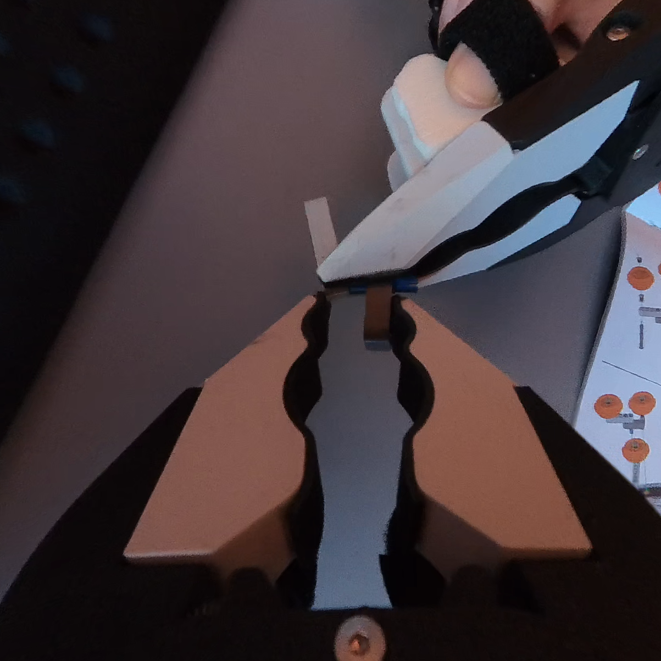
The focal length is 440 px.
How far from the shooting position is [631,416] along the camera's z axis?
213 mm

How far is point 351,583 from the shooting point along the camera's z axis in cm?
17.9

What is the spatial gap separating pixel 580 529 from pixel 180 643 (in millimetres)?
56

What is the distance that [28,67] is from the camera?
155 millimetres

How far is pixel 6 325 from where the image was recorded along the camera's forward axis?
150 mm

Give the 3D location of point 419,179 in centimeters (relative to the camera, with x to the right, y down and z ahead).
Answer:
(2.6, -4.3, 12.5)

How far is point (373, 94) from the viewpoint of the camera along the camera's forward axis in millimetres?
202

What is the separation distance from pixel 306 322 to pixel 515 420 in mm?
58

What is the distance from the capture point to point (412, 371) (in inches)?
3.94

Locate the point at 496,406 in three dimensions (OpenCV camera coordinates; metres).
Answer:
(0.034, 0.015, 0.087)

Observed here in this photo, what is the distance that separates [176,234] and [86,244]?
0.030 metres

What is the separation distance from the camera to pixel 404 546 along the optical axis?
0.185 metres

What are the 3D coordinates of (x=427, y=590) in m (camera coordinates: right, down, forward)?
(0.043, 0.111, 0.184)

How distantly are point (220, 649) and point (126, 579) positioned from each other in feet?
0.064

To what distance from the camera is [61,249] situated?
0.158m

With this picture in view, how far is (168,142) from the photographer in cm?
18.2

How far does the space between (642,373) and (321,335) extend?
0.188 m
